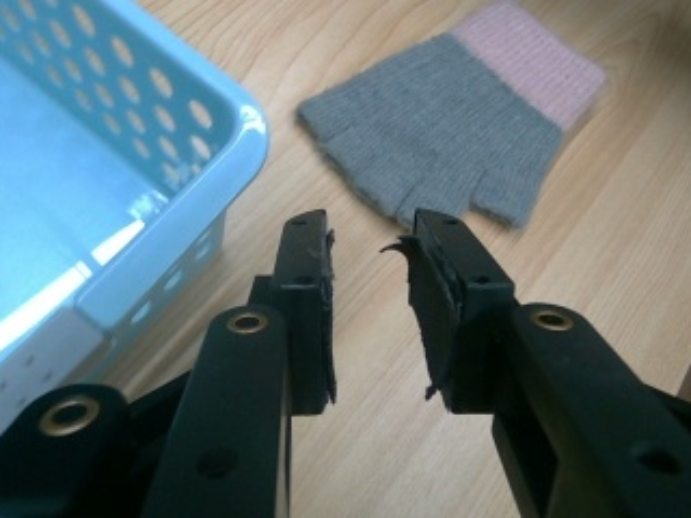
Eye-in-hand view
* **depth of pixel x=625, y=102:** 28.4 centimetres
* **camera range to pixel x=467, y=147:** 24.0 centimetres
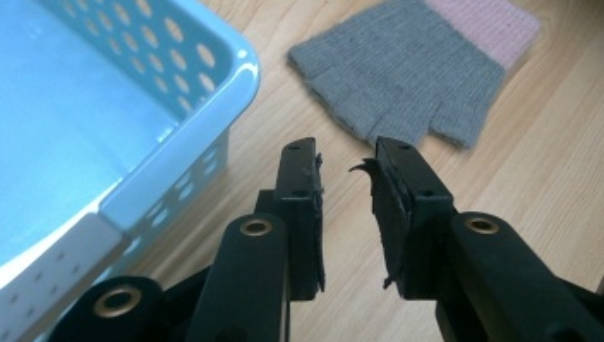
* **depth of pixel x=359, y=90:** 22.0 centimetres
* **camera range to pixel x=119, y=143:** 18.6 centimetres
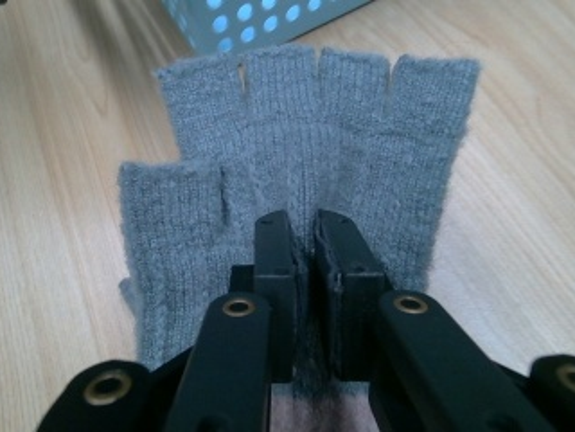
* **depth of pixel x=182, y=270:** 11.5 centimetres
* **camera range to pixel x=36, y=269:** 20.0 centimetres
